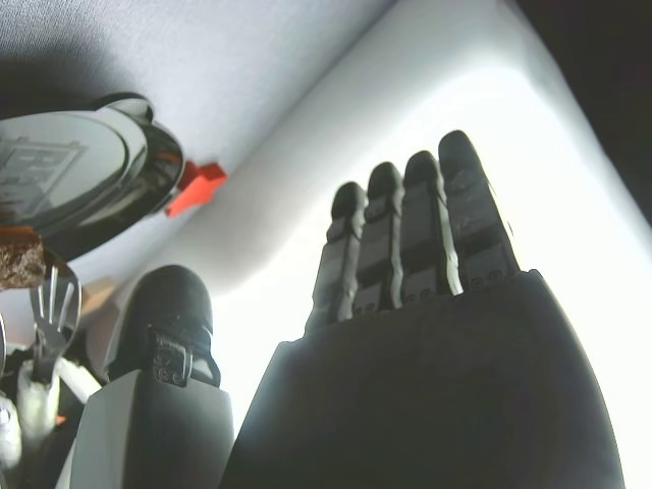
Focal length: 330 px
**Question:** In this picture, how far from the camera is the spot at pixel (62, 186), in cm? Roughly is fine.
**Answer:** Roughly 18 cm.

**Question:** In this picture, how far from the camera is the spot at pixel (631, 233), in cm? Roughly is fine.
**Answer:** Roughly 27 cm.

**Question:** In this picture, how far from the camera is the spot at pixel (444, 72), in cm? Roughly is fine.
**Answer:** Roughly 25 cm.

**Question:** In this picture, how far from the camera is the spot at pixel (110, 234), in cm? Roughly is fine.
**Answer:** Roughly 23 cm.

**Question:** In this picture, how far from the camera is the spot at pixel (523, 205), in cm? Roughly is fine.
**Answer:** Roughly 28 cm.

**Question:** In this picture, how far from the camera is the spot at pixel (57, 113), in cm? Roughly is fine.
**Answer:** Roughly 14 cm.

